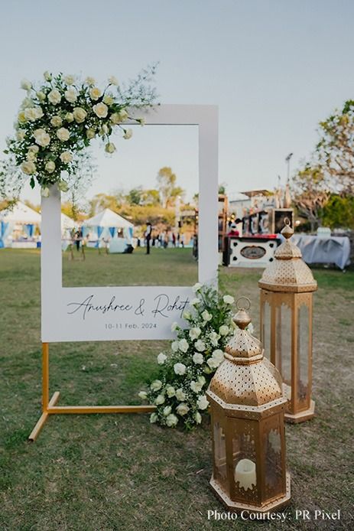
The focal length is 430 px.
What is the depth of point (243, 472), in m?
1.892
